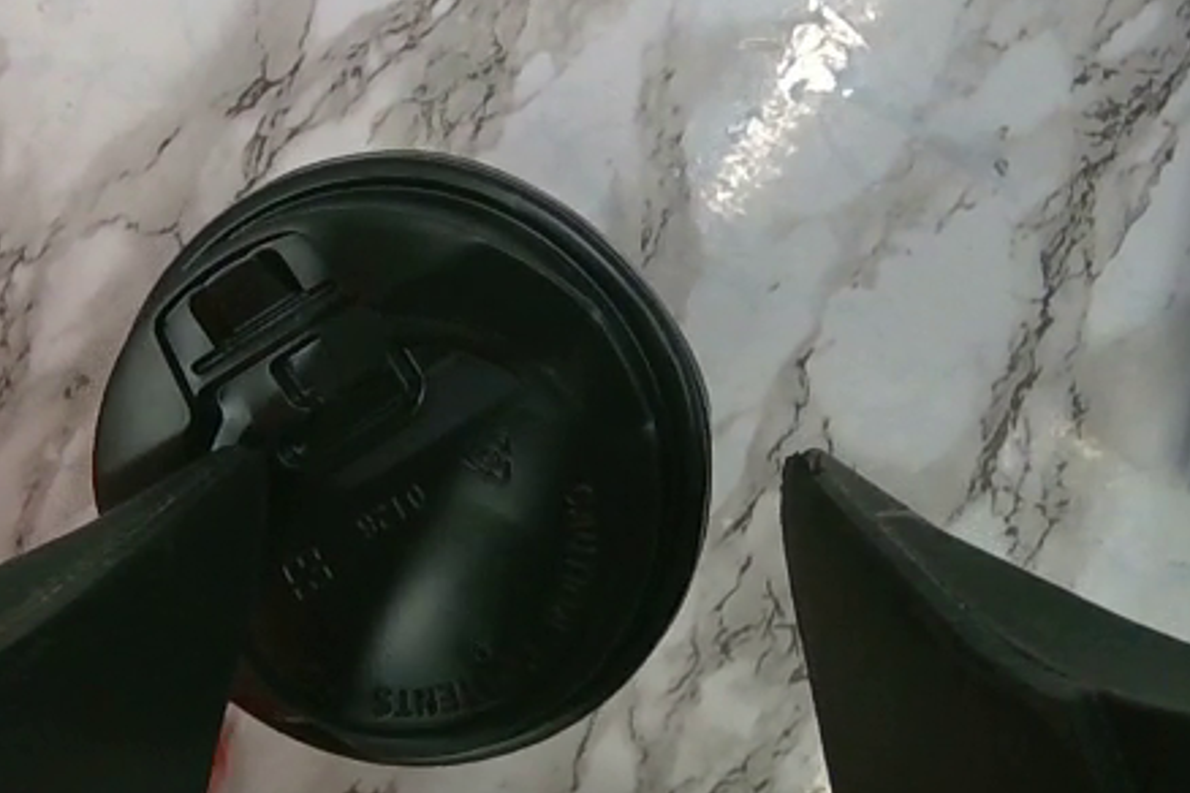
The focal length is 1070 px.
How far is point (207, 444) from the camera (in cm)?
14.8
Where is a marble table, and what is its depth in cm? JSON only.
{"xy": [832, 36], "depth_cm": 25.3}
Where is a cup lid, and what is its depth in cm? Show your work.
Position in the image: (479, 482)
Edge pixels: (234, 208), (594, 708)
Span in pixels = √((594 - 234)² + (708 - 208)²) = 616 px
Physical span ≈ 8.8 cm
Depth = focal length · physical span / span in pixels = 1070 · 8.8 / 616 = 15.3 cm
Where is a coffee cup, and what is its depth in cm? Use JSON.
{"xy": [452, 389], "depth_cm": 14.6}
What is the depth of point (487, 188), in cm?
14.8
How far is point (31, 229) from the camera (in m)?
0.277
